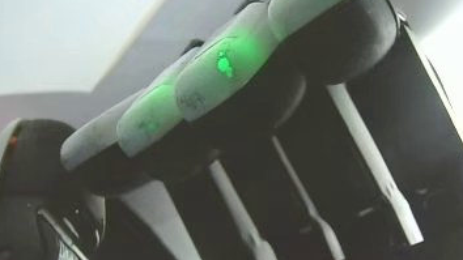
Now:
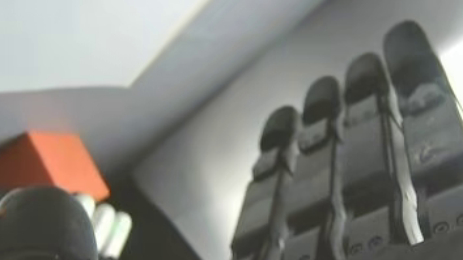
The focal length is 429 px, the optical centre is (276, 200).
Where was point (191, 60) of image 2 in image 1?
[156, 63]
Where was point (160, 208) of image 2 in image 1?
[139, 216]
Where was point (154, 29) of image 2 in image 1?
[110, 31]
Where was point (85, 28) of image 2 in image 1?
[33, 30]
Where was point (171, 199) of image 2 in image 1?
[150, 206]
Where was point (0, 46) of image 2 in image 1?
out of view
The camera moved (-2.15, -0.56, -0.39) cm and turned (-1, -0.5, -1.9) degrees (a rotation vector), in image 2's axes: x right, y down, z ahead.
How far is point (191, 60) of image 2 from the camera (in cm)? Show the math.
Match in image 1: (156, 63)
Lens distortion: small
Corrected for the turn = (156, 63) rotated by (1, 0.5, 1.9) degrees = (164, 51)
Shift in x = 164 − 191 = -27 px
Pixels from centre = 164 − 276 = -112 px
Depth = (focal length × move right − pixels from centre × move ahead) / shift = (429 × (-2.15) − (-112) × (-0.39)) / (-27) = (-922.35 − 43.68) / (-27) = -966.03 / (-27) = 35.8 cm
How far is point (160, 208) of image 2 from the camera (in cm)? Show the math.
Match in image 1: (139, 216)
Lens distortion: small
Corrected for the turn = (139, 216) rotated by (1, 0.5, 1.9) degrees = (143, 204)
Shift in x = 143 − 160 = -17 px
Pixels from centre = 143 − 276 = -133 px
Depth = (focal length × move right − pixels from centre × move ahead) / shift = (429 × (-2.15) − (-133) × (-0.39)) / (-17) = (-922.35 − 51.87) / (-17) = -974.22 / (-17) = 57.3 cm
